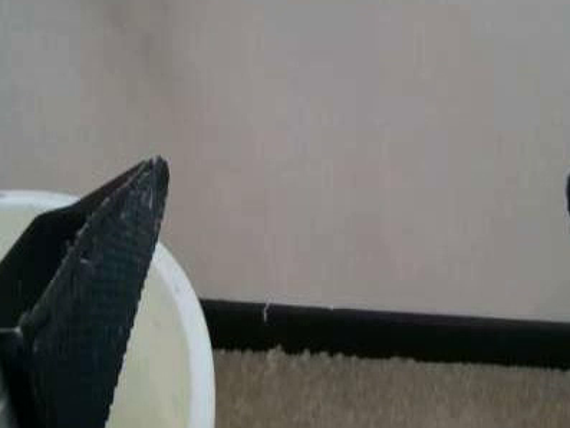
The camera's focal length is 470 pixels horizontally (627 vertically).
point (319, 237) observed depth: 0.507m
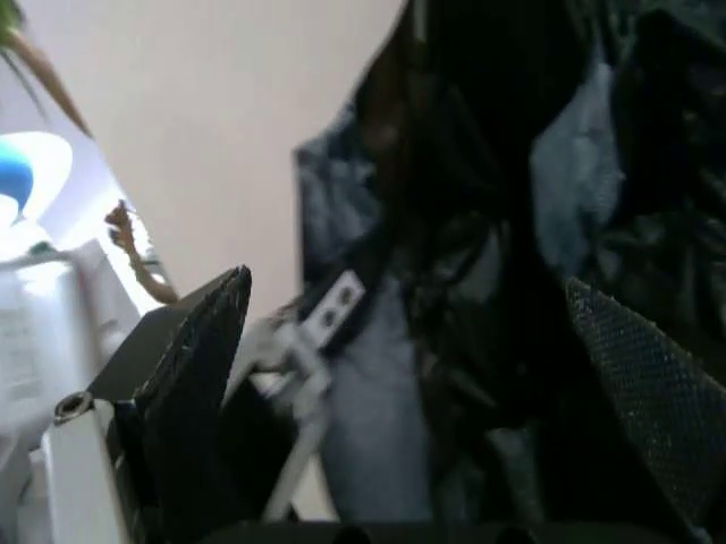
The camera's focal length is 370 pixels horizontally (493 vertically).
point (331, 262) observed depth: 0.173m
